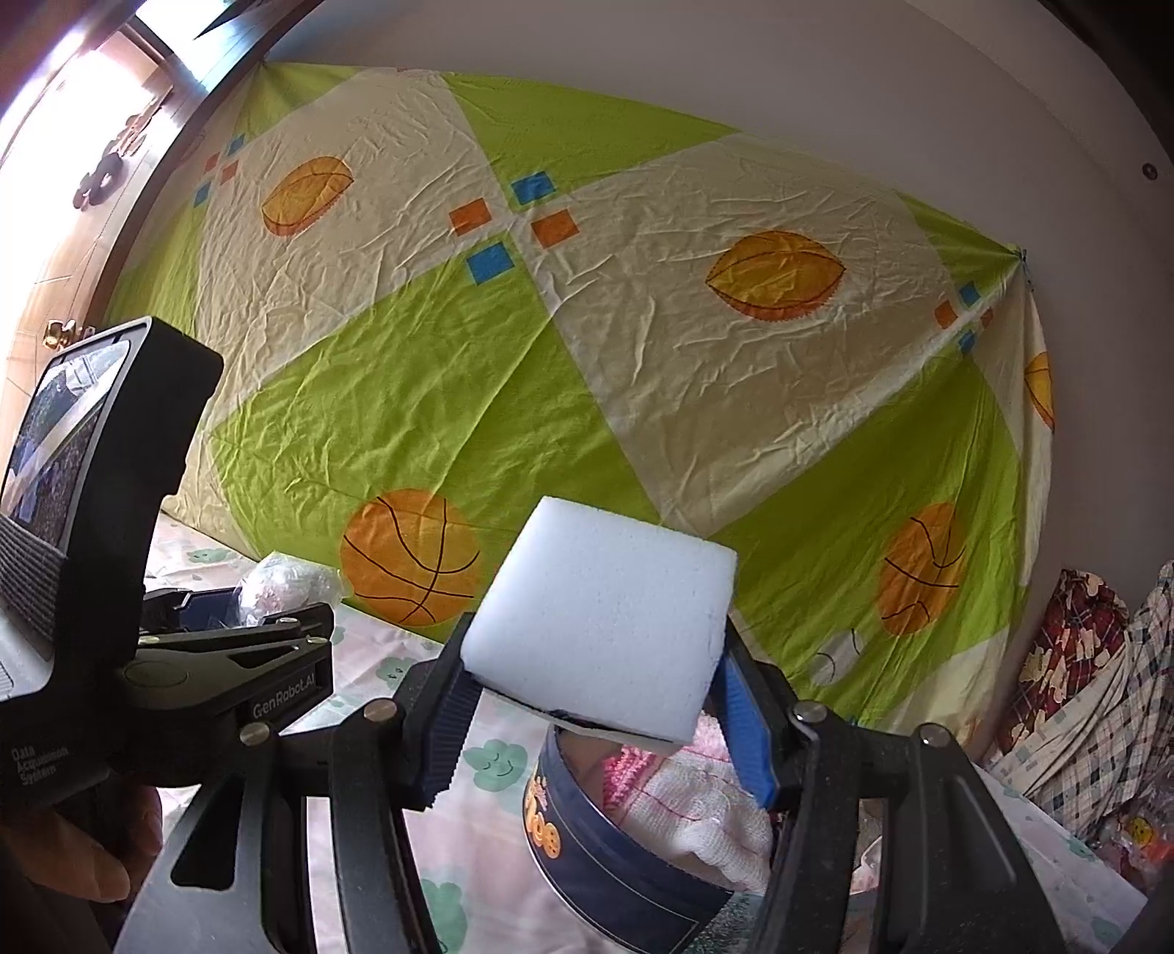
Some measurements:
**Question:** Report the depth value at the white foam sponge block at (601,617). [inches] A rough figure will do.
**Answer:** The white foam sponge block at (601,617) sits about 4 inches away.

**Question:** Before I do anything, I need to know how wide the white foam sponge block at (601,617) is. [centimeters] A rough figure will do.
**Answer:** I'd put it at 6 centimeters.

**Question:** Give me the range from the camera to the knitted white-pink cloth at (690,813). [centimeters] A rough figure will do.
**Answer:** Maybe 19 centimeters.

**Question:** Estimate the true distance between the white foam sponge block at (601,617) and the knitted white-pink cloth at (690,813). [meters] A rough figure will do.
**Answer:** My estimate is 0.17 meters.

